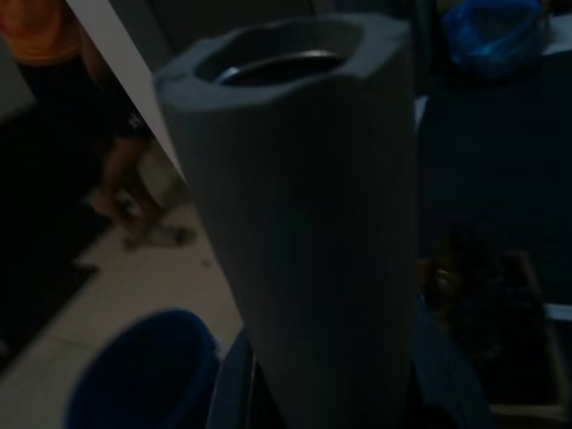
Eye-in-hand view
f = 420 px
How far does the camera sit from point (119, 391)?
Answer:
Around 835 mm.
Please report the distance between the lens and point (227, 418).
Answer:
Around 66 mm.
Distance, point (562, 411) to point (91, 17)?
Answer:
Around 1286 mm.
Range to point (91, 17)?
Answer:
Around 1098 mm.
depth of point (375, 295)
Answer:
Around 63 mm.
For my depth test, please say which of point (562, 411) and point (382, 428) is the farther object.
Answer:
Point (562, 411).
